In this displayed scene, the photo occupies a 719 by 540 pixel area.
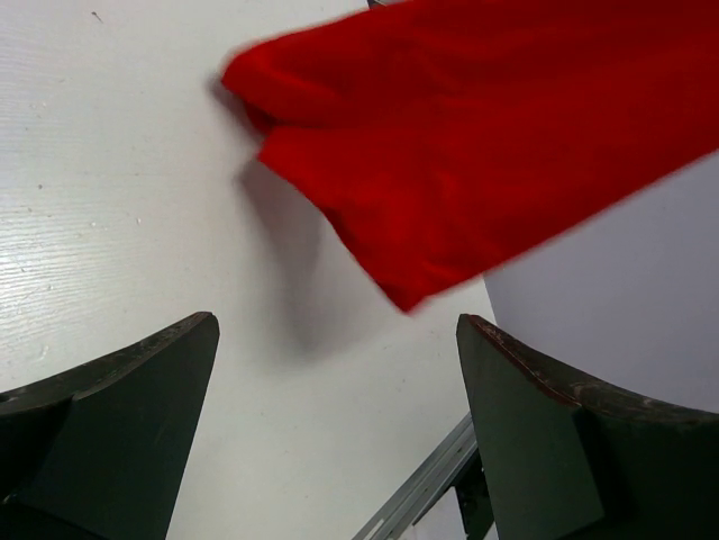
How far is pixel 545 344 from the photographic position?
0.86 meters

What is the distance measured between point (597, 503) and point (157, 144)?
40.5 centimetres

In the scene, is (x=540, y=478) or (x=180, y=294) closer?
(x=540, y=478)

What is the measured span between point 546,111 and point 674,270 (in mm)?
564

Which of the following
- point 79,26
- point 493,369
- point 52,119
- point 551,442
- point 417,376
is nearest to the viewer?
point 551,442

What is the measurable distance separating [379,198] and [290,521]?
0.976 feet

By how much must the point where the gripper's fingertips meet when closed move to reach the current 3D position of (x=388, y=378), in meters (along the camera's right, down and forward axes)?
(0.051, 0.112, 0.397)

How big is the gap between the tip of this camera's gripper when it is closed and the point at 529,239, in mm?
218

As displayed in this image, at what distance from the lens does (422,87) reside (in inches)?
14.22

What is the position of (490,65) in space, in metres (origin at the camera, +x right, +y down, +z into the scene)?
(0.106, -0.158, 0.332)

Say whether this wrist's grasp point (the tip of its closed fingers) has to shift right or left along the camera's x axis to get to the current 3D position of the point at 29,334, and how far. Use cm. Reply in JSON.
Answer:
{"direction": "left", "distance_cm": 20.3}

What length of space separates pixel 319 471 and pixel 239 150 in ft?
1.09

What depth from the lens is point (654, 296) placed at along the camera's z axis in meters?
0.73

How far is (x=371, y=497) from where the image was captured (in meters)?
0.48

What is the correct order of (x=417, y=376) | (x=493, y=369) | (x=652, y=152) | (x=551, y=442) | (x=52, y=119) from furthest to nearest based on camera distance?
(x=417, y=376), (x=52, y=119), (x=652, y=152), (x=493, y=369), (x=551, y=442)

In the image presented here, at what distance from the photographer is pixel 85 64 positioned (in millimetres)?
349

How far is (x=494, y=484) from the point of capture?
111 millimetres

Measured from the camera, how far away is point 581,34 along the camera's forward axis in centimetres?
30.1

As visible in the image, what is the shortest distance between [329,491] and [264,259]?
241mm

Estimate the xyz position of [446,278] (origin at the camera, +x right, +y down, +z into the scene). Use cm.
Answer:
(7.2, 0.3, 33.5)

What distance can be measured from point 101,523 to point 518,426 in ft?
0.29

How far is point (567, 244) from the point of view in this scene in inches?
31.44

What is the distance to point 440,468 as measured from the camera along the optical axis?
58.1 centimetres

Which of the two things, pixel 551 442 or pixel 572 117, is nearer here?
pixel 551 442

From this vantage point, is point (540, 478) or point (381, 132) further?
point (381, 132)

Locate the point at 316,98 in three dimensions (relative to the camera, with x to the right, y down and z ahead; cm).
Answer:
(-3.2, -16.1, 40.3)

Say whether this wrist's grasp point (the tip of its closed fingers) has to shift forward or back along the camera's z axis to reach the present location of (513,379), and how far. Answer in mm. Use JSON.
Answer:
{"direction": "back", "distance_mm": 52}
